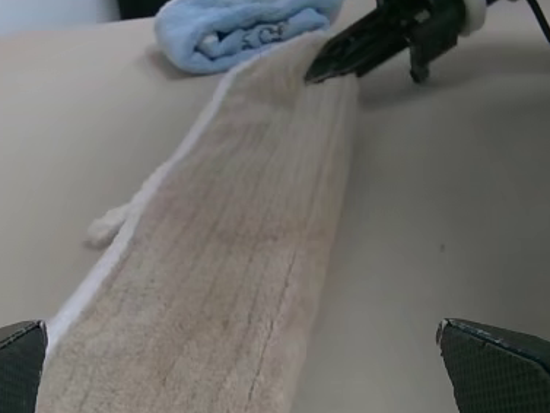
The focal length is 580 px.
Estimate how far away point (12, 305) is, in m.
0.270
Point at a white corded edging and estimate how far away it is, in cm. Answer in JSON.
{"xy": [80, 298], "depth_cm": 25.1}
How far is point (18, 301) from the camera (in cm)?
27.2
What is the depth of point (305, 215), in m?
0.276
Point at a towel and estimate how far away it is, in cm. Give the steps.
Pixel: (210, 31)
Edges: (157, 43), (341, 2)
Apparent size = √((341 − 157)² + (43 − 2)²) = 189 px
Real size ≈ 17.3 cm
Depth = focal length × real size ÷ apparent size = 580 × 17.3 ÷ 189 = 53.1 cm
